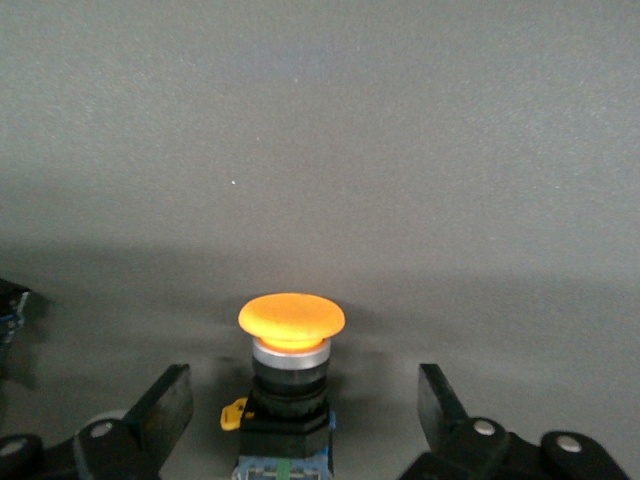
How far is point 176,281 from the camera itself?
0.534 feet

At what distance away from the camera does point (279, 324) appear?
13.7cm

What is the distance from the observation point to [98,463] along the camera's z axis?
90 mm

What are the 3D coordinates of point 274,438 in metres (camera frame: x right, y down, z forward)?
(-0.017, 0.071, 0.138)

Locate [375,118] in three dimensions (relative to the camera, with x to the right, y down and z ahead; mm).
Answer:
(21, -50, 156)

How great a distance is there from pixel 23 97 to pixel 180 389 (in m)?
0.132

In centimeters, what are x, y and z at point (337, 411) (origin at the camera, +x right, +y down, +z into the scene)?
(0.6, 7.5, 16.9)

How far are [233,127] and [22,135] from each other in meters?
0.086

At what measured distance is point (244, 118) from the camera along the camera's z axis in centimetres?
15.6

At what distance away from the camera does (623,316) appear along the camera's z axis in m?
0.164

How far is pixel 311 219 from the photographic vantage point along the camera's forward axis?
160mm

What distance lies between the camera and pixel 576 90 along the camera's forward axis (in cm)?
15.5

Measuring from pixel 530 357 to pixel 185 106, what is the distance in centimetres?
18.0

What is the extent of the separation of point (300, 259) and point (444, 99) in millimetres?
87

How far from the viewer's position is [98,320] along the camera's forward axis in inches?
6.47

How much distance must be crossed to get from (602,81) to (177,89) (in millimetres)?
171

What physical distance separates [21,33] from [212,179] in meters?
0.093

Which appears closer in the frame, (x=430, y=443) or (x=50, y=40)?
(x=430, y=443)

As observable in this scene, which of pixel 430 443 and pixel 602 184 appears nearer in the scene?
pixel 430 443

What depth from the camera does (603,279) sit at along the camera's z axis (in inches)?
6.41
